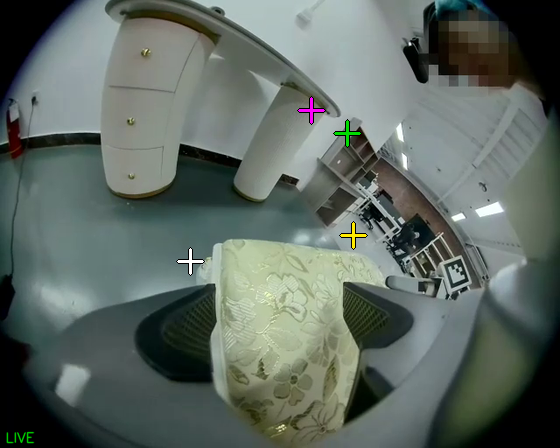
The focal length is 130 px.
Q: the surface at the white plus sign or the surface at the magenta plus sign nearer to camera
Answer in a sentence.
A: Looking at the surface at the white plus sign and the surface at the magenta plus sign, what sits nearer the lens is the surface at the white plus sign.
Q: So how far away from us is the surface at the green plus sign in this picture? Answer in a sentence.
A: From the lens, the surface at the green plus sign is about 45.8 in away.
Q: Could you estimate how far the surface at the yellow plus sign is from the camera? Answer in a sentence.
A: From the lens, the surface at the yellow plus sign is about 98.3 in away.
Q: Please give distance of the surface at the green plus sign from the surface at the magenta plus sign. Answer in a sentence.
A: distance from the surface at the green plus sign to the surface at the magenta plus sign is roughly 36.2 in
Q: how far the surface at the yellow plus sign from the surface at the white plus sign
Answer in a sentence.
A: The segment joining the surface at the yellow plus sign and the surface at the white plus sign has a length of 108.6 in.
